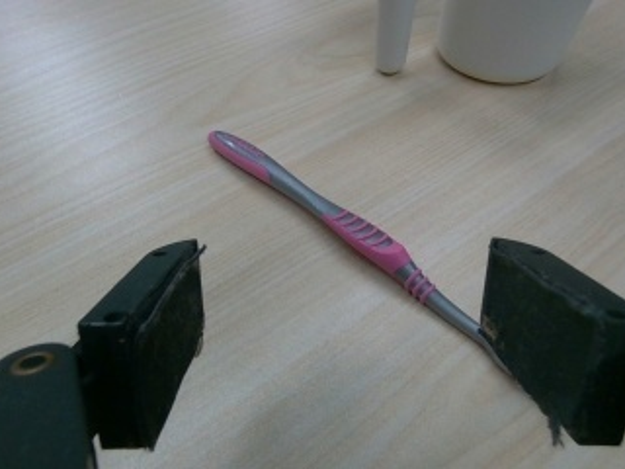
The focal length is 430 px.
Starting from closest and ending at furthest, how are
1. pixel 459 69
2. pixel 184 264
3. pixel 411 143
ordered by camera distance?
1. pixel 184 264
2. pixel 411 143
3. pixel 459 69

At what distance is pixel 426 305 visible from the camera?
0.507 feet

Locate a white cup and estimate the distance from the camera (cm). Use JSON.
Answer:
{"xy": [510, 36], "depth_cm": 21.1}

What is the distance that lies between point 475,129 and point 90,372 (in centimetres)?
20.1

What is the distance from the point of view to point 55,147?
0.21 metres

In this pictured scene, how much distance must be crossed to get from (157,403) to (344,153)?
0.505 feet

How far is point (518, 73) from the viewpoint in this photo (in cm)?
22.5

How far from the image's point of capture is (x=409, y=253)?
0.17 metres

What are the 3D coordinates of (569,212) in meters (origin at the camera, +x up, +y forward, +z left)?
(0.010, 0.179, -0.109)

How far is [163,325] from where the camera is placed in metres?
0.07

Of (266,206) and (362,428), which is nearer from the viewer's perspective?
(362,428)

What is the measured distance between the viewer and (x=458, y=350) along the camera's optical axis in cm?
14.4

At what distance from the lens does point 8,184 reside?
0.20 m

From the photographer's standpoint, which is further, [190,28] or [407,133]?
[190,28]

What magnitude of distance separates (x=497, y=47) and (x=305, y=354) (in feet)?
0.60

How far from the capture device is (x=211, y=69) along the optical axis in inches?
9.88

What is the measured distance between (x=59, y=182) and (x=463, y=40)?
0.711ft

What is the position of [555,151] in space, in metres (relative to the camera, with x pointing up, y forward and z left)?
(0.040, 0.202, -0.116)
